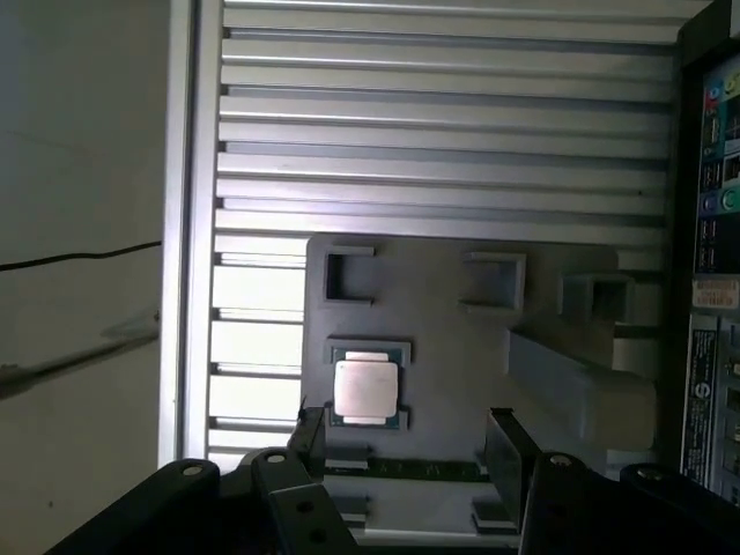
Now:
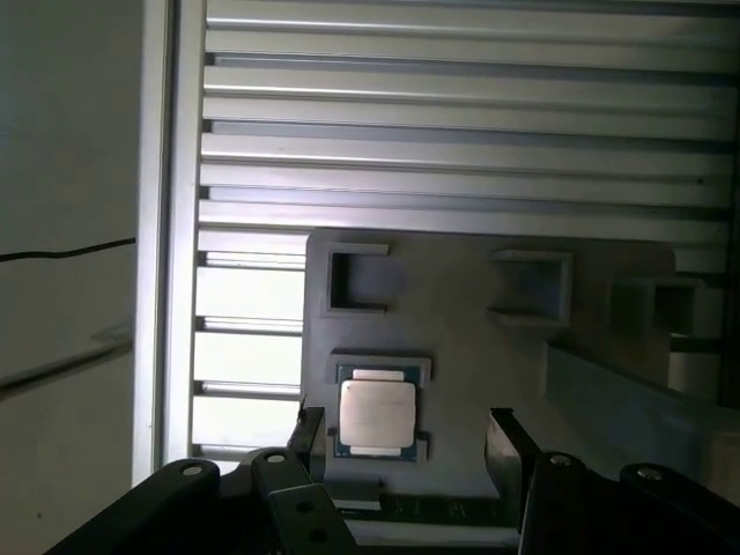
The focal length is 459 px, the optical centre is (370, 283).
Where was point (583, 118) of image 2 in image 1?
[540, 140]
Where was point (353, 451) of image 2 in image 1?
[345, 420]
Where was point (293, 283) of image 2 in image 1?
[295, 279]
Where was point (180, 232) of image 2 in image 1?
[199, 237]
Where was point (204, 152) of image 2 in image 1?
[219, 168]
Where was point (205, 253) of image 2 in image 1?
[220, 254]
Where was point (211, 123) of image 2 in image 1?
[225, 144]
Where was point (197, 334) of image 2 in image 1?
[213, 323]
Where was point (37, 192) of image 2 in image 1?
[50, 194]
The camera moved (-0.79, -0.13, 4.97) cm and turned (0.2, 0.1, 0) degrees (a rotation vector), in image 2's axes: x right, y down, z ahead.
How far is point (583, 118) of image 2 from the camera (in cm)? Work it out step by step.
Same point in image 1: (540, 140)
Lens distortion: small
Without the rotation = (540, 140) rotated by (-0.2, -0.1, 0) degrees = (539, 142)
Parallax in x = 539 - 583 = -44 px
Pixels from centre = 539 - 370 = 169 px
Depth = (focal length * move right - pixels from centre * move ahead) / parallax = (459 * (-0.79) - 169 * 4.97) / (-44) = (-362.61 - 839.93) / (-44) = -1202.54 / (-44) = 27.3 cm
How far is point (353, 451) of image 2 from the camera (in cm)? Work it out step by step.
Same point in image 1: (345, 420)
Lens distortion: small
Without the rotation = (345, 420) rotated by (-0.2, -0.1, 0) degrees = (344, 422)
Parallax in y = 422 - 451 = -29 px
Pixels from centre = 422 - 283 = 139 px
Depth = (focal length * move down - pixels from centre * move ahead) / parallax = (459 * (-0.13) - 139 * 4.97) / (-29) = (-59.67 - 690.83) / (-29) = -750.5 / (-29) = 25.9 cm
